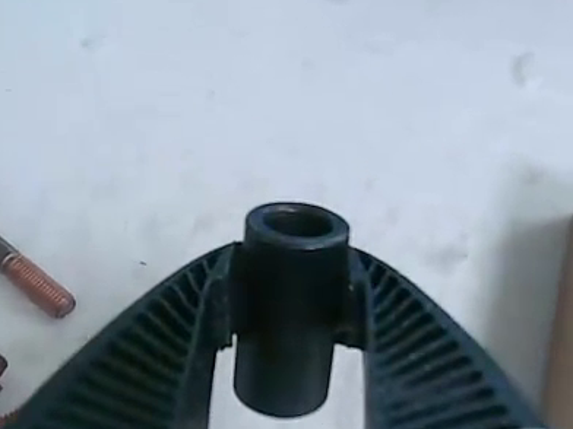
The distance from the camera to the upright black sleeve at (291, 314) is one hundred twenty-one millimetres.
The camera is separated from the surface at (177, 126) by three hundred fifteen millimetres.
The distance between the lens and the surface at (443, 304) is two hundred fifty-seven millimetres.
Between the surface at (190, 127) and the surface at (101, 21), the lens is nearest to the surface at (190, 127).
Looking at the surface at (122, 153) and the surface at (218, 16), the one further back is the surface at (218, 16).
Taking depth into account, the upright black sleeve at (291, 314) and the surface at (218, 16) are two hundred ninety-nine millimetres apart.
